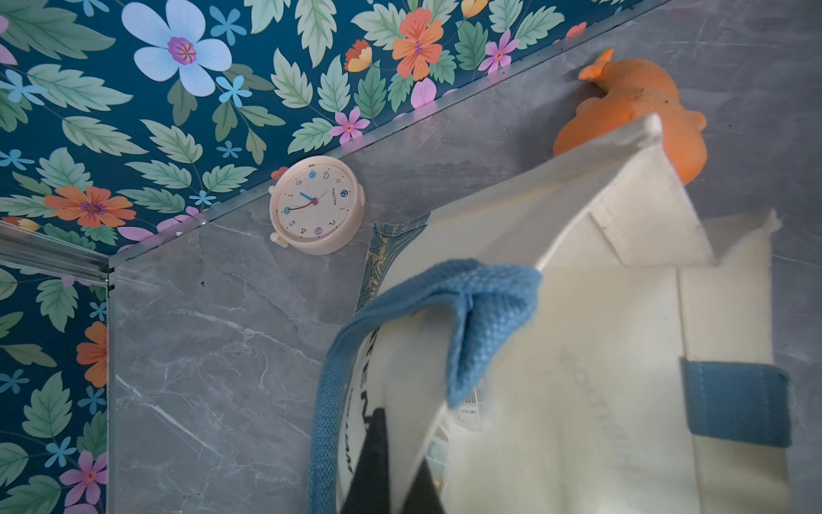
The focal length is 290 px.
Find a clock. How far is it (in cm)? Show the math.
Location: (318, 195)
Edges: (315, 156), (318, 254)
Apparent size = sqrt((318 - 315)^2 + (254 - 156)^2) = 98 px
Actual size ≈ 12.9 cm
Depth = focal length * actual size / apparent size = 290 * 12.9 / 98 = 38.2 cm
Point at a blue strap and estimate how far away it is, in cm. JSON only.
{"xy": [734, 393], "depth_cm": 16.7}
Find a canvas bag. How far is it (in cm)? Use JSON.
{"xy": [569, 434], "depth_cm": 21.6}
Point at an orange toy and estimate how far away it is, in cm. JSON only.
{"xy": [640, 88], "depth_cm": 28.7}
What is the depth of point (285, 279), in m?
0.40
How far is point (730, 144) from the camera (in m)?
0.34
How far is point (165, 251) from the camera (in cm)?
45.8
